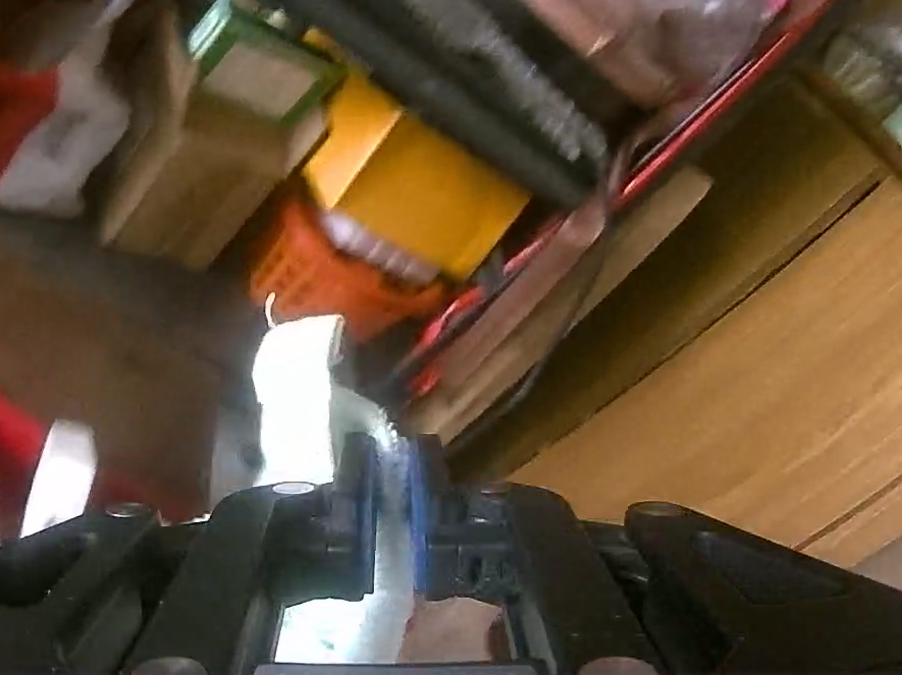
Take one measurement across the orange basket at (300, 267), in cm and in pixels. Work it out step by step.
Real size ≈ 16.9 cm
Opposite edges: (265, 243), (395, 322)
Size in the image = √((395 − 265)² + (322 − 243)²) = 152 px
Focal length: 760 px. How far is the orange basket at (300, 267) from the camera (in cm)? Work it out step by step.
Depth = focal length × real size ÷ size in the image = 760 × 16.9 ÷ 152 = 84.5 cm
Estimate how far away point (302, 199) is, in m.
0.79
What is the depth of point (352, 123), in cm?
69.0
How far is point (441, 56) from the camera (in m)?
0.55
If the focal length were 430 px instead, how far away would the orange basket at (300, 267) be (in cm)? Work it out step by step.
Depth = focal length × real size ÷ size in the image = 430 × 16.9 ÷ 152 = 47.8 cm
